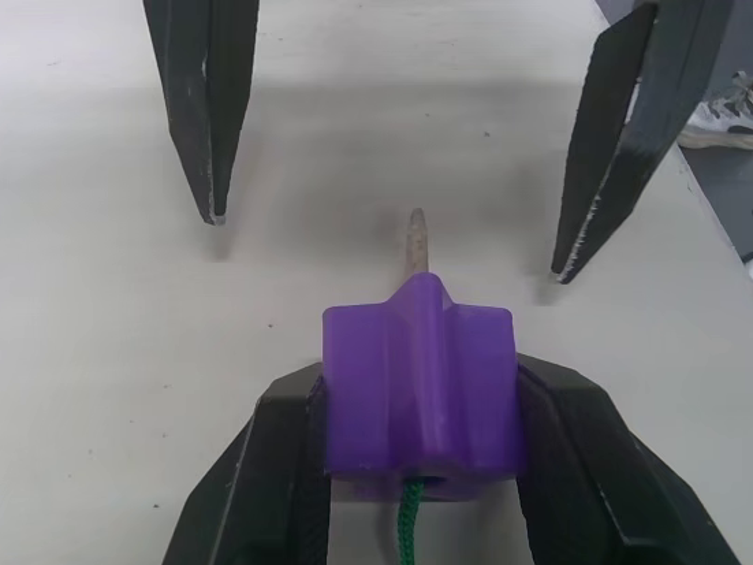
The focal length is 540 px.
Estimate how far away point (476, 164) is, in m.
0.135
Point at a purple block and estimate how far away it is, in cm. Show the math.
Pixel: (420, 365)
Opposite edges: (328, 390), (515, 382)
Span in the image = √((515 − 328)² + (390 − 382)²) = 187 px
Actual span ≈ 2.9 cm
Depth = focal length × actual span ÷ span in the image = 540 × 2.9 ÷ 187 = 8.4 cm
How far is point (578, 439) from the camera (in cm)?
6.6
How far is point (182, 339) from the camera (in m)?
0.108
